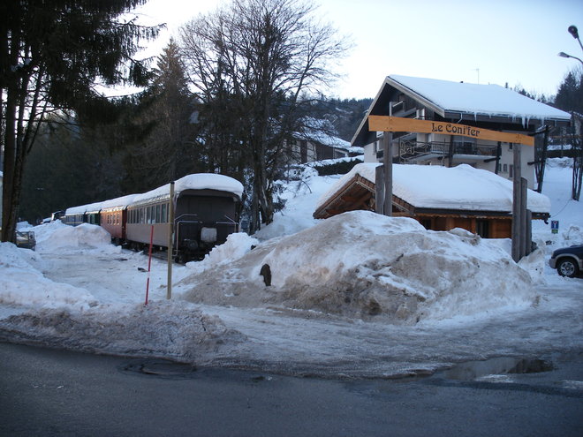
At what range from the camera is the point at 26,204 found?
236ft

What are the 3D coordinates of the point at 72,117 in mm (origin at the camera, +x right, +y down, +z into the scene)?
(-7962, -3667, 18672)

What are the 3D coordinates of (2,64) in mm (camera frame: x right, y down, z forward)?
(-8319, -4445, 14742)

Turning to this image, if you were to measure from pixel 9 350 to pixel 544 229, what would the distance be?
33075 millimetres

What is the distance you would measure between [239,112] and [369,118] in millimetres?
17961

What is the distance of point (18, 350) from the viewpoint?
622 cm

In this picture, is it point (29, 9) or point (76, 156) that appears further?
point (76, 156)

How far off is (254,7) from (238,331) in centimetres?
2559

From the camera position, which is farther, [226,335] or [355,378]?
[226,335]

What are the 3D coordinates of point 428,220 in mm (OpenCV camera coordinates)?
(5589, 72, 20859)

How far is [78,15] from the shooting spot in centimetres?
1580

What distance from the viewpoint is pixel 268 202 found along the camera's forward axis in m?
31.7

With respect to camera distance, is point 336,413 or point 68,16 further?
point 68,16

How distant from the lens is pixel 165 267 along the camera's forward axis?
62.1 feet

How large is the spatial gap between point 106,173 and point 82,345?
188 feet

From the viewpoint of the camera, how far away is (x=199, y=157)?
3472 centimetres

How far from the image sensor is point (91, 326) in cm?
707

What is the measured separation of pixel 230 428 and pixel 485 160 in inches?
1492

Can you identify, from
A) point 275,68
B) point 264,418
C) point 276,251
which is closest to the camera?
point 264,418

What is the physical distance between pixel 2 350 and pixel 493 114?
3355cm

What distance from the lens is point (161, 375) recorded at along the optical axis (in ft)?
17.5

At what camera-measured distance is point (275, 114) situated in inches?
1215

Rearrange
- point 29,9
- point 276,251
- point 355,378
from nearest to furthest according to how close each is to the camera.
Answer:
point 355,378 < point 276,251 < point 29,9
